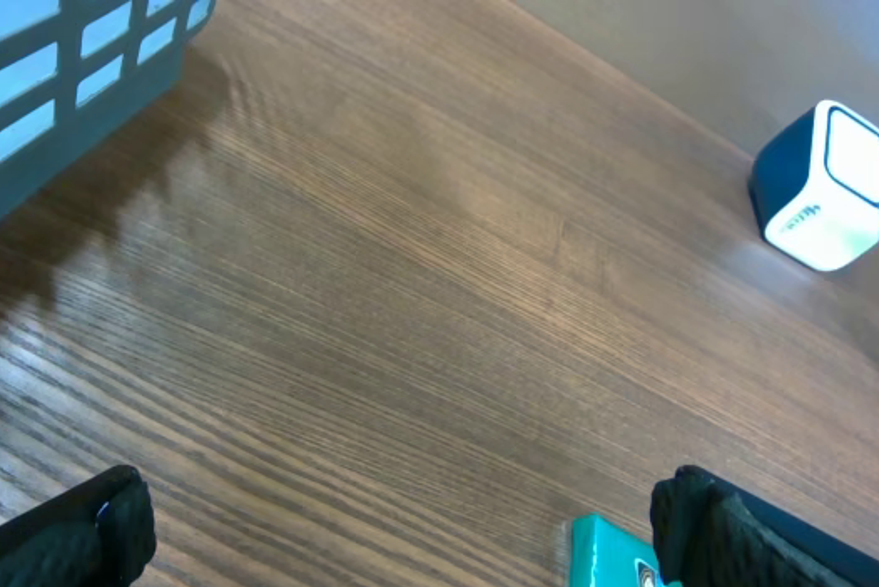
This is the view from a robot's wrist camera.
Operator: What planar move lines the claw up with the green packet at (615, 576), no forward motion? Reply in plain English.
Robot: The alignment correction needed for the green packet at (615, 576) in the end effector's frame is 0.081 meters right and 0.117 meters down.
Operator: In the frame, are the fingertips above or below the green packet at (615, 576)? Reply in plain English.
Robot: In the frame, the fingertips are above the green packet at (615, 576).
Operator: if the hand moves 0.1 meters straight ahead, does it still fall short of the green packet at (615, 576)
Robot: no
